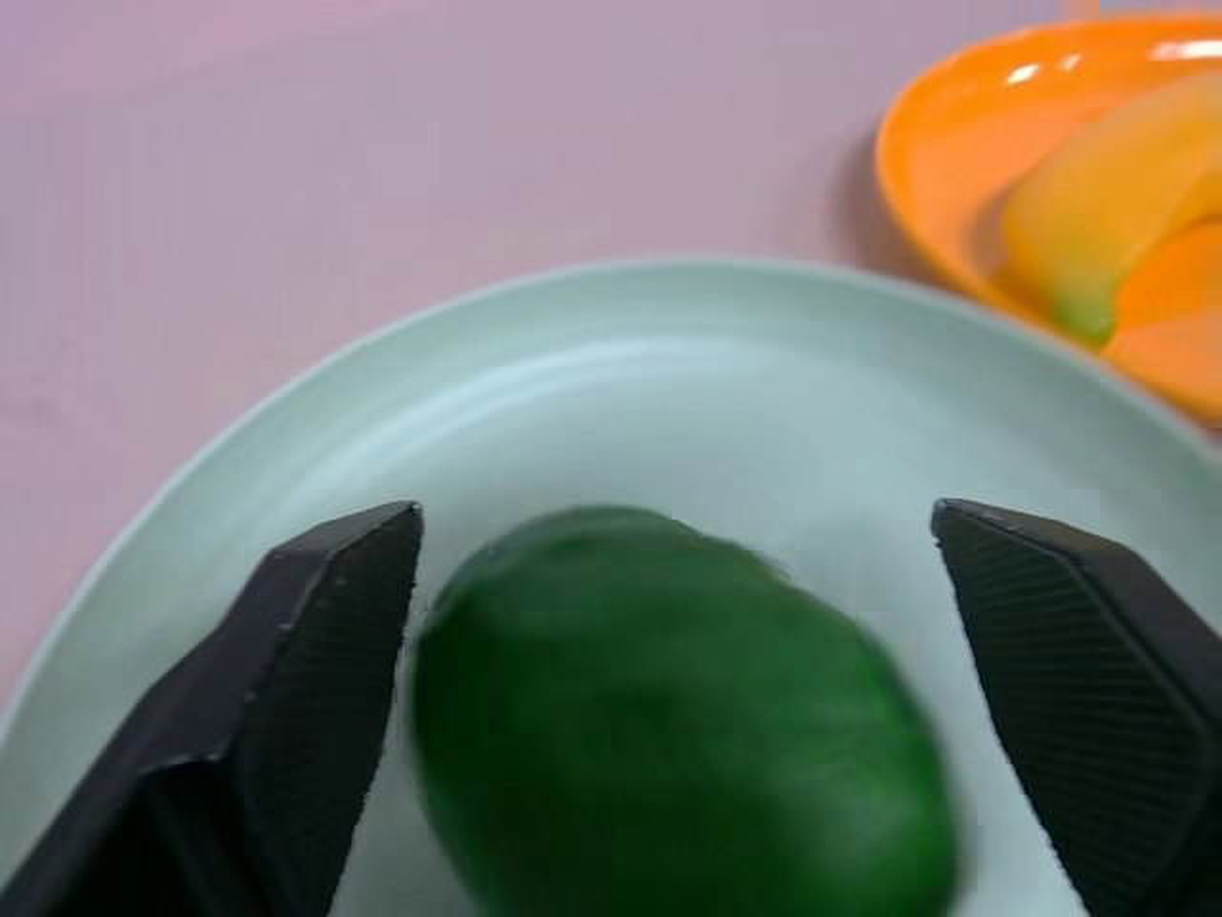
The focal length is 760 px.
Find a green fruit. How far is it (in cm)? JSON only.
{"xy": [678, 734], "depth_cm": 7.5}
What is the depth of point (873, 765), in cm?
7.7
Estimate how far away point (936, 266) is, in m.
0.182
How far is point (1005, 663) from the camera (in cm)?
8.4
